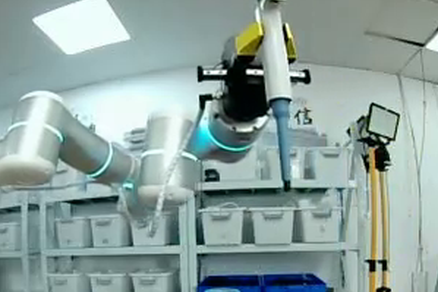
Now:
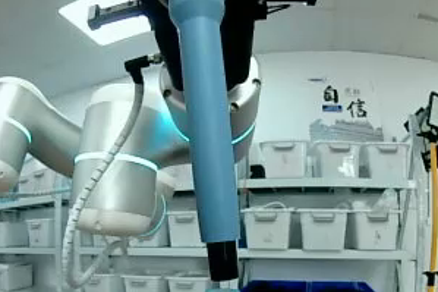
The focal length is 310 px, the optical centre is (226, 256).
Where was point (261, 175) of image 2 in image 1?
[215, 178]
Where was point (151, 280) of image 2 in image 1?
[116, 278]
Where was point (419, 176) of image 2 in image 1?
[360, 177]
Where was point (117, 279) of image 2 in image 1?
[84, 278]
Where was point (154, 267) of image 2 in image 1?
[116, 266]
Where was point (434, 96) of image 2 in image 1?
[373, 106]
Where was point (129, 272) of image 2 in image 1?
[93, 271]
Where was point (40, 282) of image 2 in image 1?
[4, 286]
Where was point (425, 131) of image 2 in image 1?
[365, 137]
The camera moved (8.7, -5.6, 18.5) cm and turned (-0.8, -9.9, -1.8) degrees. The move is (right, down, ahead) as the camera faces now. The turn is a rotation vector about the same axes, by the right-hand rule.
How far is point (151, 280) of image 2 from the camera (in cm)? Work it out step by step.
Match in image 1: (116, 278)
Lens distortion: too large to triangulate
Depth by eye ≈ 200.9 cm
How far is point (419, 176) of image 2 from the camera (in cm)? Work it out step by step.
Match in image 1: (360, 177)
Lens distortion: too large to triangulate
Depth by eye ≈ 160.6 cm
